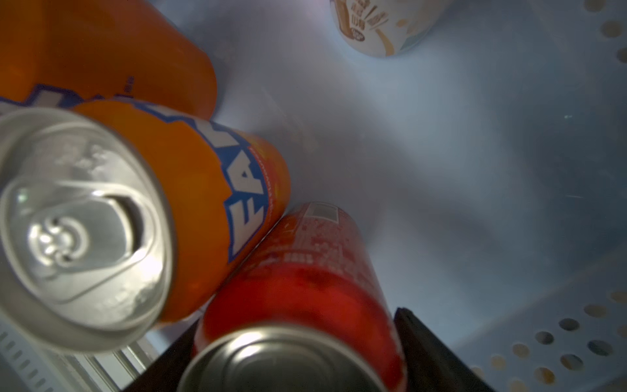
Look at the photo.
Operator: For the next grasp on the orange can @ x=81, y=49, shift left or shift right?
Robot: Left.
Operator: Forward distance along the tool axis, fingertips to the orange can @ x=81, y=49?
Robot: 0.8 in.
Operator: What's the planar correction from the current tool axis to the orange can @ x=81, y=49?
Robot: Left: 2.9 in, then up: 3.7 in.
